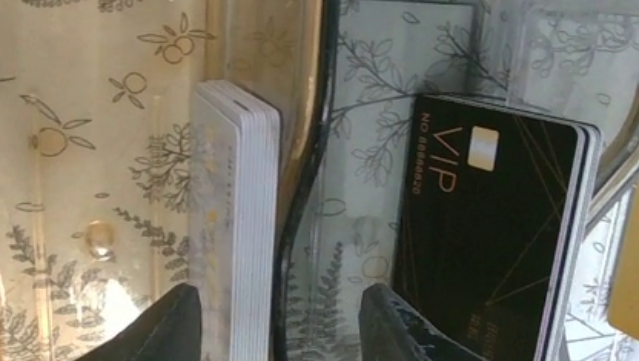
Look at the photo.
From where the picture was taken, the brown box seen at (x=9, y=119) is about 0.170 m away.
From where the picture was taken, the black VIP card seen at (x=493, y=226) is about 0.177 m away.
From where the picture was taken, the surface at (x=318, y=202) is about 0.204 m away.
From where the picture was taken, the surface at (x=605, y=103) is about 0.214 m away.
